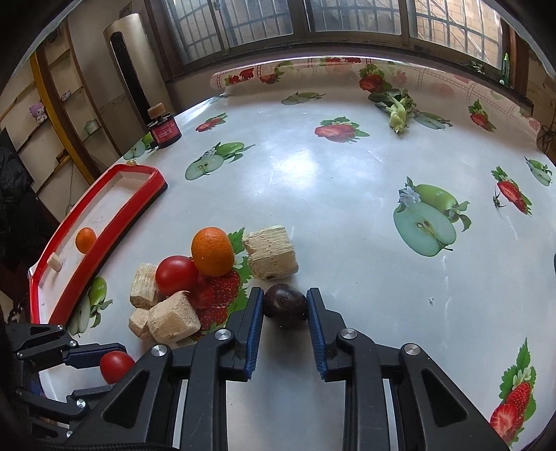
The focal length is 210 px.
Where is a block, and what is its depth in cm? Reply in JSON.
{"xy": [271, 259], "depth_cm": 12.5}
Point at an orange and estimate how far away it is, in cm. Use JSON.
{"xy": [211, 246], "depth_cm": 13.6}
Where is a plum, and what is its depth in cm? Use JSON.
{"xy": [284, 304], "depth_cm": 11.0}
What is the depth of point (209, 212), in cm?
20.2
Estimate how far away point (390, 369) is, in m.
0.063
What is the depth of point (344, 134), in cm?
25.3
